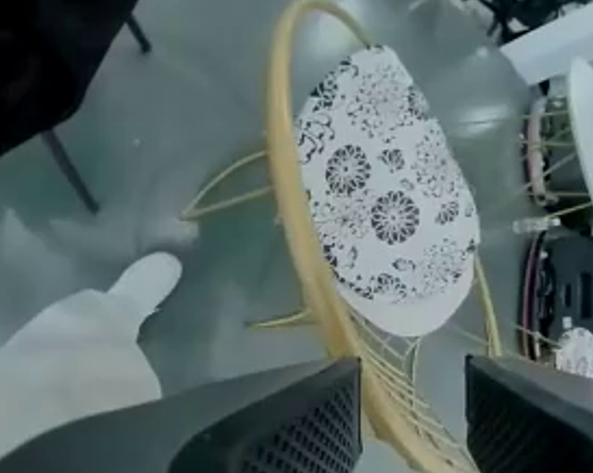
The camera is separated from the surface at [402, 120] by 18.6 in.
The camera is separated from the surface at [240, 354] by 31.4 in.
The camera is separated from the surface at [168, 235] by 31.2 in.
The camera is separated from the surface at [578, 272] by 39.1 in.
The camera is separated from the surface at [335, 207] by 17.2 in.
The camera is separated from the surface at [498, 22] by 61.7 in.
